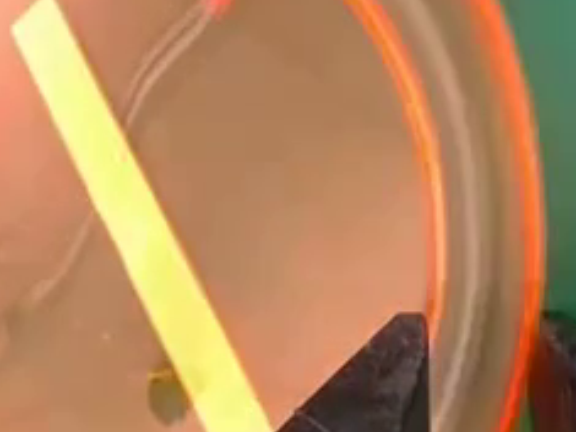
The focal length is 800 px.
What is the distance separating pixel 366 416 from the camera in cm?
7.3

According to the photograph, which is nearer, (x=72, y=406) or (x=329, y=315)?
(x=329, y=315)

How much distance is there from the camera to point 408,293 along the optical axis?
0.404 feet

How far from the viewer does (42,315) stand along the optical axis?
161 mm

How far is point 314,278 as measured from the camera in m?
0.131

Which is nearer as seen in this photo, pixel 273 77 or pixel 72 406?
pixel 273 77

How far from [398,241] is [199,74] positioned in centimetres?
4.7

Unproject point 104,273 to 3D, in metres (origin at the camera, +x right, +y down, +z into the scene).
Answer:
(-0.033, 0.011, 0.153)

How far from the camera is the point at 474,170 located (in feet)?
0.391

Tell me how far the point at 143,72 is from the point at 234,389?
0.192 feet

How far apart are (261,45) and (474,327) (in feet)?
0.192

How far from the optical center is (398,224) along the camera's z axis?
12.4cm

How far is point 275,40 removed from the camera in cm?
13.4

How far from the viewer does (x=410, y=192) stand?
12.3cm

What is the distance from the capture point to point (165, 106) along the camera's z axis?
14.5 centimetres

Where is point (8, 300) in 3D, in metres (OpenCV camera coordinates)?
(-0.054, 0.017, 0.165)

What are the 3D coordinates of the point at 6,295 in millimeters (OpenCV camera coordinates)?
(-54, 16, 166)

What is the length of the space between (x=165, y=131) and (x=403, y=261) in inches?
1.98

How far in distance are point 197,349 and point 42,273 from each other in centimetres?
3.8

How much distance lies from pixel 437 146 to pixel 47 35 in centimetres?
8.2
